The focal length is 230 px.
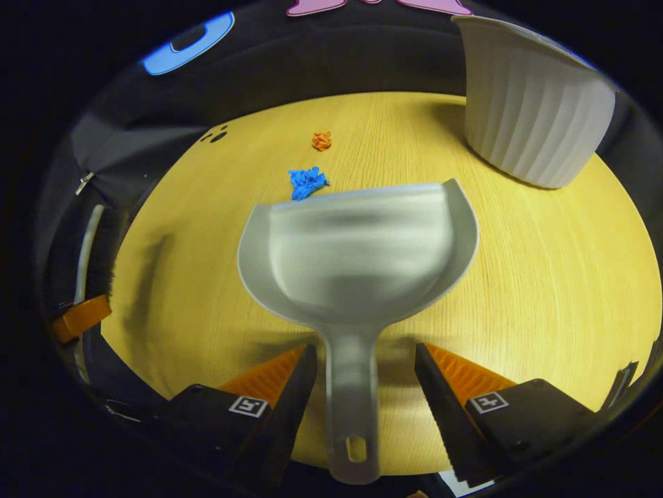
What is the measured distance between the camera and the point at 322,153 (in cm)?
28.5

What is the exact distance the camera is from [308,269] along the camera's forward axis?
0.622 feet

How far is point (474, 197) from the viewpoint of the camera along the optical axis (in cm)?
18.8

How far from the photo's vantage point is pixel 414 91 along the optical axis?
0.38 metres

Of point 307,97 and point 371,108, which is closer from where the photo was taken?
point 371,108

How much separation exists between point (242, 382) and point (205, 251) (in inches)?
8.07

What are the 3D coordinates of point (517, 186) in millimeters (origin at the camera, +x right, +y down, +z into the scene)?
(213, -87, 179)

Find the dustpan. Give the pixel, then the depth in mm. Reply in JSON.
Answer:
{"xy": [354, 256], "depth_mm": 184}

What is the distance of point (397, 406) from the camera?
0.12 meters

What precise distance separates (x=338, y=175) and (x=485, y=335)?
23.9 centimetres

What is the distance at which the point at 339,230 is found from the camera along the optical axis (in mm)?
200

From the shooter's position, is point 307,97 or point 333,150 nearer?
point 333,150

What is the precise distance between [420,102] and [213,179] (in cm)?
44.0

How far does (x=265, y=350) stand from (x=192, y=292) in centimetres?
12.6

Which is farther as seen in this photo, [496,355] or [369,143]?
[369,143]

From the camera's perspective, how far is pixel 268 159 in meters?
0.31

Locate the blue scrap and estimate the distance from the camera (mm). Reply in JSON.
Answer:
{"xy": [306, 182], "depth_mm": 234}

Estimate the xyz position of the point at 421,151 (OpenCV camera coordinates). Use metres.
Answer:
(0.112, -0.146, 0.243)

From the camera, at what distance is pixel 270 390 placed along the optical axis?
83mm
